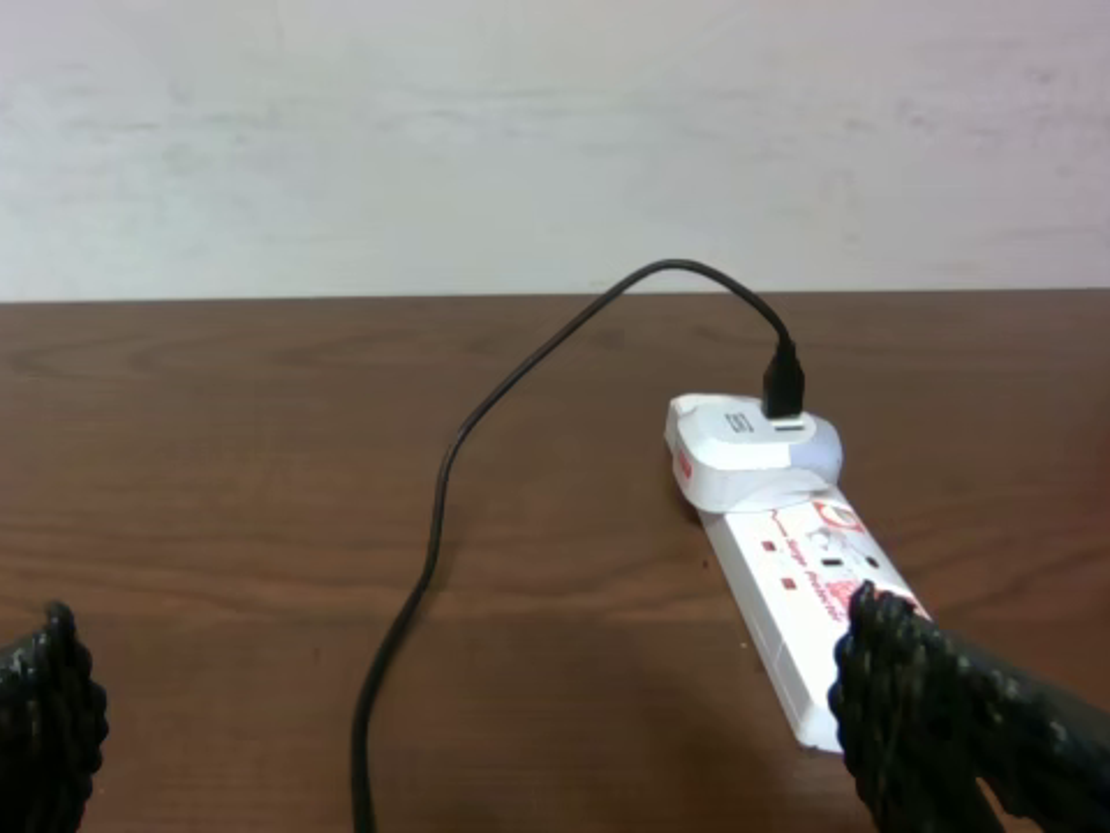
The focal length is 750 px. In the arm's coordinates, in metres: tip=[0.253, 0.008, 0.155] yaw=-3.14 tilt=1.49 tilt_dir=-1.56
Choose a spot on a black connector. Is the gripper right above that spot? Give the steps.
Black connector: pixel (785, 382)
Spot straight below the gripper: below the picture
Offset right in the picture ~ 0.144 m
Offset up in the picture ~ 0.233 m
Picture right, in the arm's axes = (cos(yaw), sin(yaw)) = (cos(-3.14), sin(-3.14)) = (-1.000, -0.002)
Picture up, in the arm's axes = (-sin(yaw), cos(yaw)) = (0.002, -1.000)
Move = offset right * picture right + offset up * picture up = 0.144 * (-1.000, -0.002) + 0.233 * (0.002, -1.000) = (-0.144, -0.233) m
New position = tip + move = (0.253, 0.008) + (-0.144, -0.233) = (0.109, -0.225) m
Length of the move = sqrt((-0.144)**2 + (-0.233)**2) = 0.274 m
Lined up (within 0.02 m)? 0.274 >= 0.02, so no
